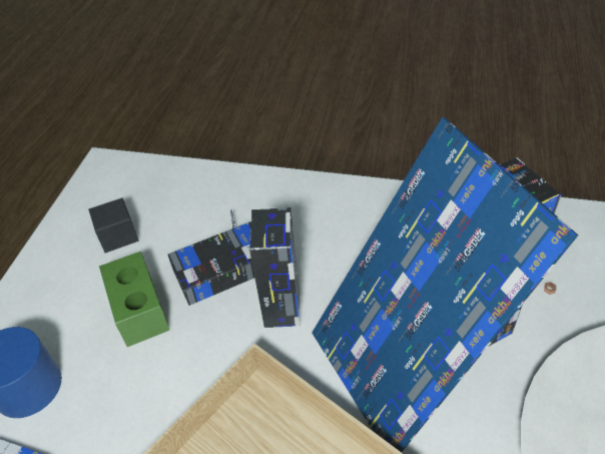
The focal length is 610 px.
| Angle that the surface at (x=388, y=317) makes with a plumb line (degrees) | 31 |
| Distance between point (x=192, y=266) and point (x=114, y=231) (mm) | 91 |
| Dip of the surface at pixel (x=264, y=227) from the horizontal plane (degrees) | 0 |
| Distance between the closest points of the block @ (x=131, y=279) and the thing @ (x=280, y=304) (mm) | 82 |
